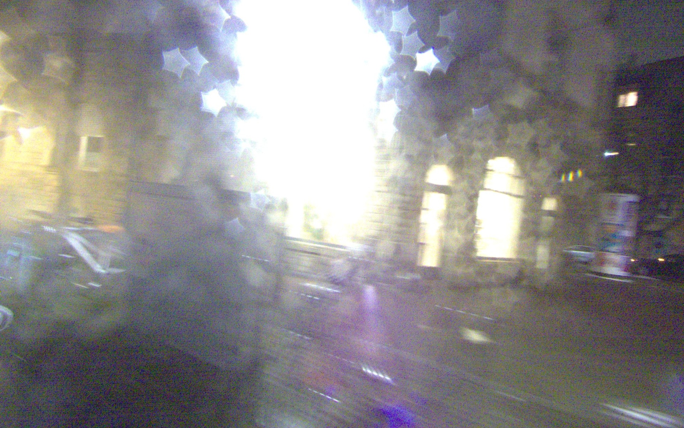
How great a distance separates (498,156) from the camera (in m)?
9.09

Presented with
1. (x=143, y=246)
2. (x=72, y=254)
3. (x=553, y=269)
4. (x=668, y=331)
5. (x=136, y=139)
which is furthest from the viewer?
(x=553, y=269)

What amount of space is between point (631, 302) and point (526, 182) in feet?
13.2

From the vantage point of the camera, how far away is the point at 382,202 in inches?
283

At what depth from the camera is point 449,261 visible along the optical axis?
833cm

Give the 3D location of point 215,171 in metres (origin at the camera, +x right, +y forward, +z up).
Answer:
(-3.37, 9.25, 1.32)

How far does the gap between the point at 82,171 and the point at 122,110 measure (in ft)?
7.06

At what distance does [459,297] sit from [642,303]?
19.7 feet

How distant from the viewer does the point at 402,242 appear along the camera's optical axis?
23.8ft

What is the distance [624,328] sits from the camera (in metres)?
6.41

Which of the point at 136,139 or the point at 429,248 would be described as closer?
the point at 429,248

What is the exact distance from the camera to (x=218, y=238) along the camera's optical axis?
10.3 feet

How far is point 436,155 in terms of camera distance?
24.4 ft

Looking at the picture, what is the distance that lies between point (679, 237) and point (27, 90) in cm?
3947

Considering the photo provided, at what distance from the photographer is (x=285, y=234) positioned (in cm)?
341

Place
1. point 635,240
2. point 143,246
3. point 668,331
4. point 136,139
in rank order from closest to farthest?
point 143,246 → point 668,331 → point 136,139 → point 635,240

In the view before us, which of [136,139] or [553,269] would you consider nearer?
[136,139]

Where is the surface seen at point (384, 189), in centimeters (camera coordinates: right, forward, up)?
(82, 715, 67)

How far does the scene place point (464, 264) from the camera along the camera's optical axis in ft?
28.2

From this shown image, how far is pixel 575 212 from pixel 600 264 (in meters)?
6.19

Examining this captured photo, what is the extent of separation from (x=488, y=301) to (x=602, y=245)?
1266 cm

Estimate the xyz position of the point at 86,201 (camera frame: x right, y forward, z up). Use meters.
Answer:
(-7.59, 10.36, 0.63)

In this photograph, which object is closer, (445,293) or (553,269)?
(445,293)
